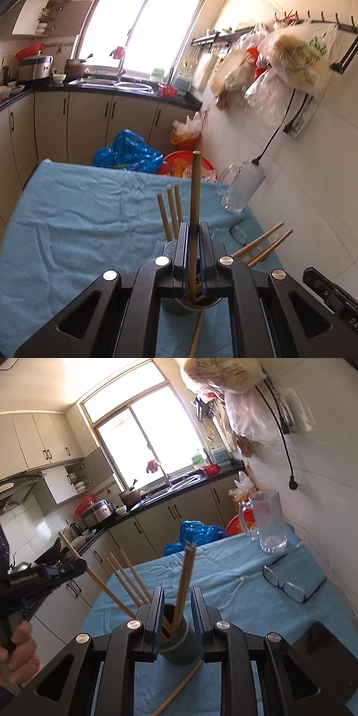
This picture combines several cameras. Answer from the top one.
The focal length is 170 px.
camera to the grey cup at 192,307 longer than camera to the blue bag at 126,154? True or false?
false

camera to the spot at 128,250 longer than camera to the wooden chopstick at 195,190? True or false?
true

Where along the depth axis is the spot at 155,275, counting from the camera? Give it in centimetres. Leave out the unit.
7

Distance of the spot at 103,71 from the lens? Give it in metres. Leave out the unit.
1.40

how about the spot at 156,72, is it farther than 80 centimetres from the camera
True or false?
true

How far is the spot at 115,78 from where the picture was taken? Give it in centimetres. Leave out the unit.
140

